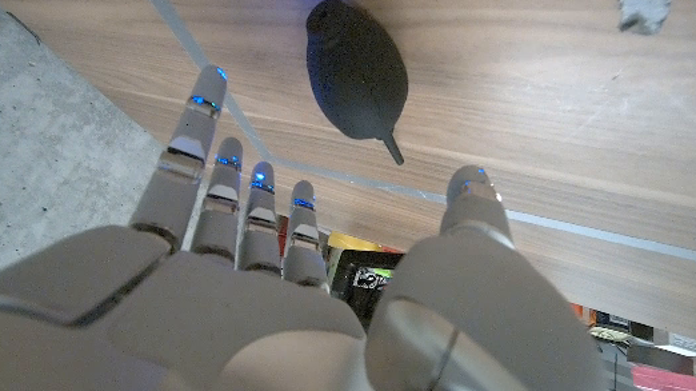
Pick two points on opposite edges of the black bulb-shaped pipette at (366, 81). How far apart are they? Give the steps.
Physical span ≈ 5.5 cm
Opposite edges: (311, 83), (407, 80)
Span in pixels = √((407 − 311)² + (83 − 80)²) = 96 px
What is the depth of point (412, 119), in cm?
22.5
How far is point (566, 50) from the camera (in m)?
0.144
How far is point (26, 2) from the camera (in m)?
0.263
